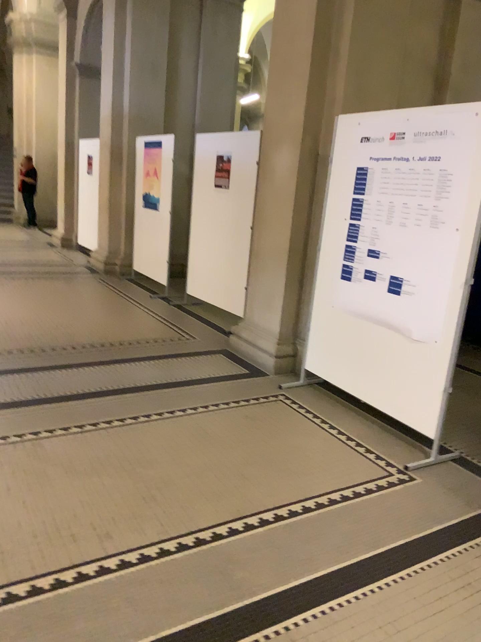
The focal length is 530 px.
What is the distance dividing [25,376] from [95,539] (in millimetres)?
1793

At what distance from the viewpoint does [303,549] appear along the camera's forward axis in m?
2.17

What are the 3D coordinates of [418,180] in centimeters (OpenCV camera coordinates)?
(100, -75, 298)

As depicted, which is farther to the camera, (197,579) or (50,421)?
(50,421)

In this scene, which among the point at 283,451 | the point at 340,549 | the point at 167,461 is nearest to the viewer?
the point at 340,549

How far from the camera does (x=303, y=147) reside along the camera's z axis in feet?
13.1

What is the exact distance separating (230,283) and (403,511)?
283 centimetres

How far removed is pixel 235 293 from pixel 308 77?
6.16 feet

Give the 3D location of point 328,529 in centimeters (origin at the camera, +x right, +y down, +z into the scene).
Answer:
(39, 94, 232)

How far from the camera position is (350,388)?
11.6ft

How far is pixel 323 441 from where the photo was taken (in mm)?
3133

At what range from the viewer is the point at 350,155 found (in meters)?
3.43

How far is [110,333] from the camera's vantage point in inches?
184

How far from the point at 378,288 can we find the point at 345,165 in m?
0.85

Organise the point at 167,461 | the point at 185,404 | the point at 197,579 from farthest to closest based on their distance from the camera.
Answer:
1. the point at 185,404
2. the point at 167,461
3. the point at 197,579

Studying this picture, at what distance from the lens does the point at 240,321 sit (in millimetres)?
4695

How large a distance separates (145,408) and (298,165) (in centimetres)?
211

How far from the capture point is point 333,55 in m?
3.78

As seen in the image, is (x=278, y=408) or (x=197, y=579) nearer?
(x=197, y=579)

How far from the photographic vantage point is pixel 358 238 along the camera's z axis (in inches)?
135

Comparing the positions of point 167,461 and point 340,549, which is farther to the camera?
point 167,461

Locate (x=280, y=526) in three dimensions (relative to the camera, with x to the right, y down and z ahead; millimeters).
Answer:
(178, 922, 2307)

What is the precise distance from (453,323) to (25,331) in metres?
3.36
